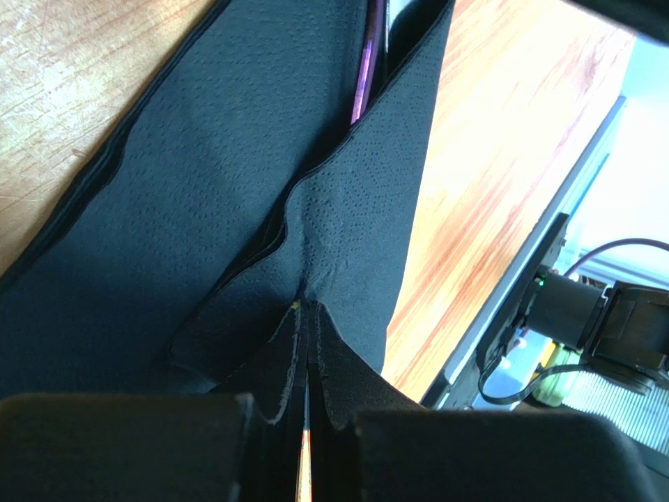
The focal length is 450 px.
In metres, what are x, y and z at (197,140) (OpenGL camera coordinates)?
(-0.030, 0.024, -0.096)

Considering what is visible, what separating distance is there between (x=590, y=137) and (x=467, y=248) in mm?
303

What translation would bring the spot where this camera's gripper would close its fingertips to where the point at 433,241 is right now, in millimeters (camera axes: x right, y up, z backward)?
(59, 25, -84)

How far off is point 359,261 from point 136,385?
0.279 feet

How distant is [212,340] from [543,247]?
42.1cm

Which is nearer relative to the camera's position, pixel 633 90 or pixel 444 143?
pixel 444 143

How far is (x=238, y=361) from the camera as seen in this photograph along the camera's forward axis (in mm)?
131

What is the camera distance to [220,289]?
0.379 ft

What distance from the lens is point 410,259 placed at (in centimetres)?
21.9

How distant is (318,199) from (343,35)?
4.4cm

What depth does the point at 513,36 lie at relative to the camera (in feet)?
0.718

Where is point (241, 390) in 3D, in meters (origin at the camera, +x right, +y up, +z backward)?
(-0.016, -0.024, -0.077)

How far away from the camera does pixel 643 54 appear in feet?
1.708

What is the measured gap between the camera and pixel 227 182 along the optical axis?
107 millimetres

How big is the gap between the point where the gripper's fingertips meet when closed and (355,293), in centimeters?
3.0

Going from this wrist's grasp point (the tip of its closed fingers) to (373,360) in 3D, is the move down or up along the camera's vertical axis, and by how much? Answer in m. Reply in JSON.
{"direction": "down", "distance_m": 0.031}

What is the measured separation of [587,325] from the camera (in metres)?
0.420

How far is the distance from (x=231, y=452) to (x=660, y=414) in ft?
16.383

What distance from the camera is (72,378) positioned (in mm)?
92

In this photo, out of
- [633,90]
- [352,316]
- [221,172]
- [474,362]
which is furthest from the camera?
[633,90]

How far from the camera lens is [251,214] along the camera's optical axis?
118 mm

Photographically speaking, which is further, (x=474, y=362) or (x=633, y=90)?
(x=633, y=90)

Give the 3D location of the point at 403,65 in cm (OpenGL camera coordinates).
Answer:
(2.0, 5.6, -13.8)

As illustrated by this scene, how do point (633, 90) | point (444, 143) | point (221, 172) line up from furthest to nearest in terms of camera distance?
point (633, 90)
point (444, 143)
point (221, 172)

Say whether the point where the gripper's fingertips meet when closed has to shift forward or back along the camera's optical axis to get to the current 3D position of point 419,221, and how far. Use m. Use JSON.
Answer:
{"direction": "forward", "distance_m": 0.062}

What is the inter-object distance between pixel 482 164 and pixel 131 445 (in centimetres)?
24.7

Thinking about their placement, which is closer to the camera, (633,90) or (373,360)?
(373,360)
